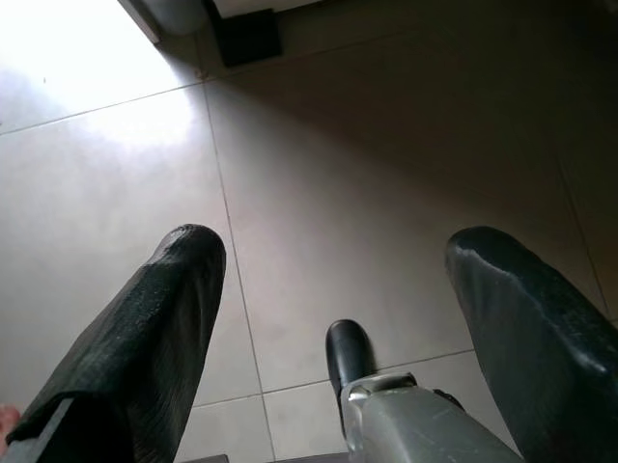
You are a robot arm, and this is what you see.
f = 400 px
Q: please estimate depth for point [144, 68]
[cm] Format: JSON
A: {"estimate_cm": 76.0}
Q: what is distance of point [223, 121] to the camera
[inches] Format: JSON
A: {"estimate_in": 28.7}
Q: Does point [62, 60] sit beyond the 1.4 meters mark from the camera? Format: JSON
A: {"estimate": false}
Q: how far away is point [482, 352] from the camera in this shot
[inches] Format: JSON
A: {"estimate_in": 3.5}
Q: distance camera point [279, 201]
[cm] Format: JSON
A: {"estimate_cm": 69.8}
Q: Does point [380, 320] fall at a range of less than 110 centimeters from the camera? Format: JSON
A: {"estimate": true}
